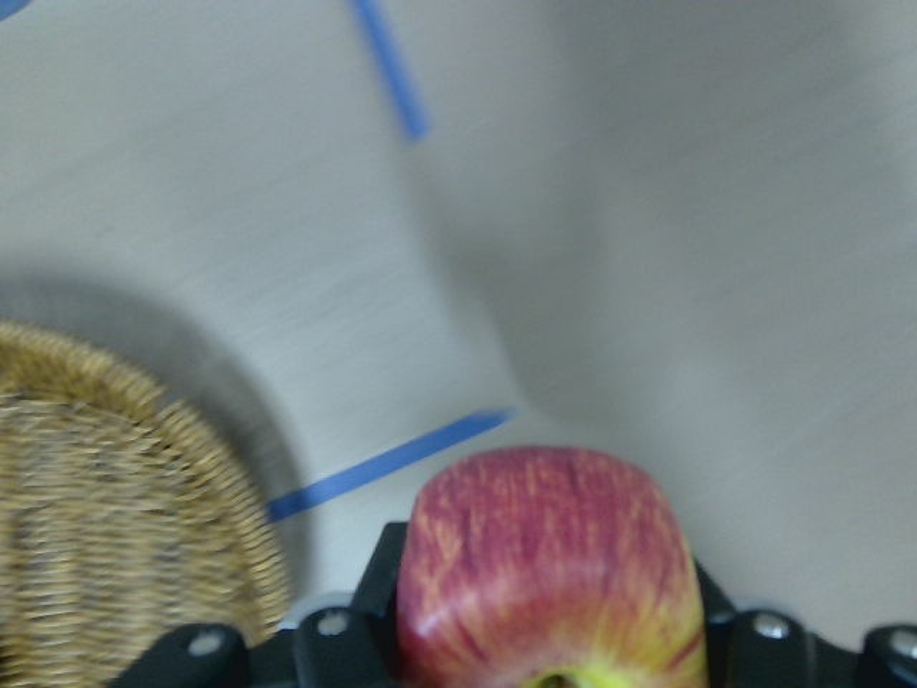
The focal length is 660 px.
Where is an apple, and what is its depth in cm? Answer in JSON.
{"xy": [549, 576], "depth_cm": 10.8}
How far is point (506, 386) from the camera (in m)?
0.286
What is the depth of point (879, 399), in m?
0.288
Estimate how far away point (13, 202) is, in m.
0.275
